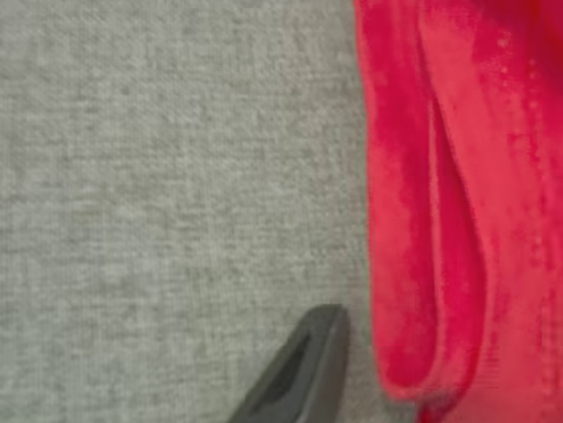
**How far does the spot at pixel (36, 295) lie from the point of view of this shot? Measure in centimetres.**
Roughly 10.3 cm.

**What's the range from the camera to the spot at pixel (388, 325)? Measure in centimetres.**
Roughly 9.8 cm.

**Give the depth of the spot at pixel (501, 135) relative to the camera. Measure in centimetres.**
Roughly 11.0 cm.

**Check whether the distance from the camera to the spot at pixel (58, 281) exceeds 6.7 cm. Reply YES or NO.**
YES.

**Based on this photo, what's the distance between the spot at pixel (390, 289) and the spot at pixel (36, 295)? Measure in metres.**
Roughly 0.051 m.

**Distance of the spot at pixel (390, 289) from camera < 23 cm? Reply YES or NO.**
YES.

